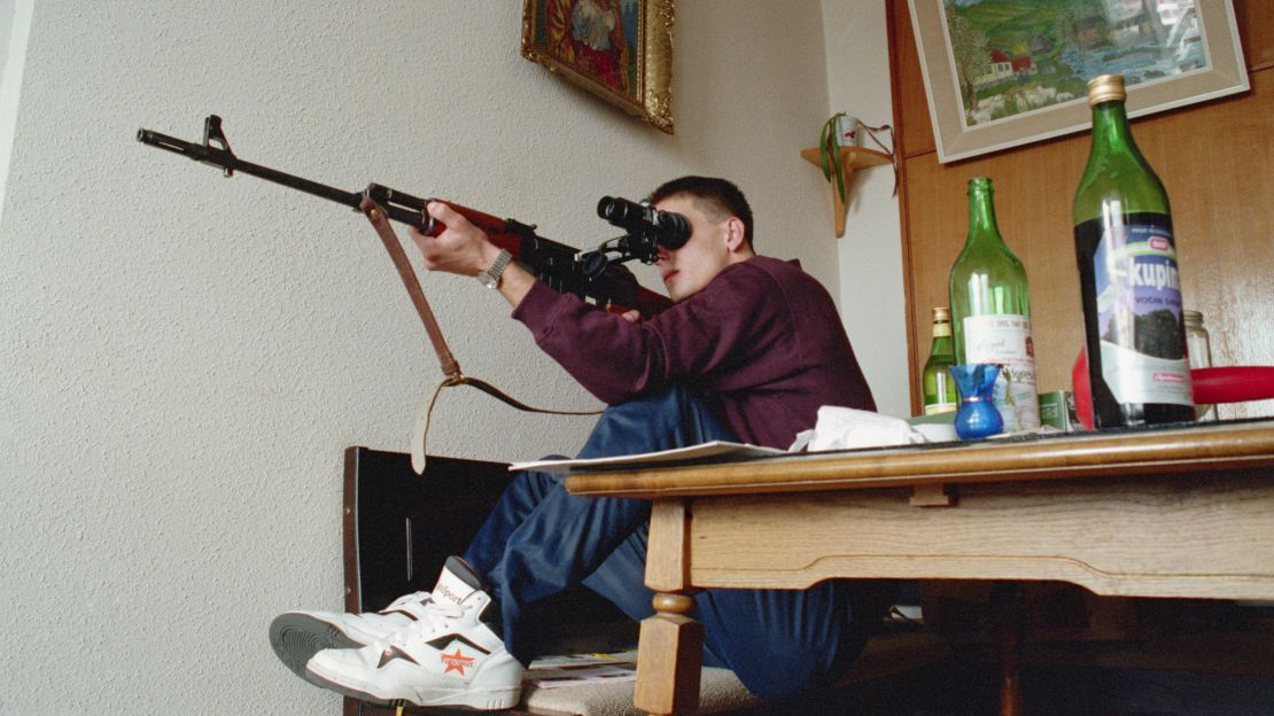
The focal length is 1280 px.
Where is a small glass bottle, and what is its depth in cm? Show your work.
Position in the image: (995, 312)
Opposite edges: (970, 180), (1018, 429)
Apparent span = sqrt((1018 - 970)**2 + (429 - 180)**2) = 254 px
Real span ~ 31.4 cm
Depth = focal length * real span / apparent span = 1280 * 31.4 / 254 = 158.2 cm
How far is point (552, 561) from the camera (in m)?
1.790
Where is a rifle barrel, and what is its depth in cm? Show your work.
Position in the image: (247, 168)
Opposite edges: (138, 131), (359, 203)
Apparent span = sqrt((359 - 138)**2 + (203 - 131)**2) = 232 px
Real span ~ 34.6 cm
Depth = focal length * real span / apparent span = 1280 * 34.6 / 232 = 190.9 cm
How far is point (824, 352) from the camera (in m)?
2.110
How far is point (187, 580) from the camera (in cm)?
198.7
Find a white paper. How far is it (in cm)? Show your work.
Position in the image: (651, 458)
Opposite edges: (509, 468), (781, 450)
Apparent span = sqrt((781 - 509)**2 + (468 - 450)**2) = 273 px
Real span ~ 28.3 cm
Depth = focal length * real span / apparent span = 1280 * 28.3 / 273 = 132.7 cm
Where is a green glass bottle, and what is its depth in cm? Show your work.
Position in the image: (1127, 277)
Opposite edges: (1104, 76), (1146, 425)
Apparent span = sqrt((1146 - 1104)**2 + (425 - 76)**2) = 352 px
Real span ~ 34.8 cm
Depth = focal length * real span / apparent span = 1280 * 34.8 / 352 = 126.5 cm
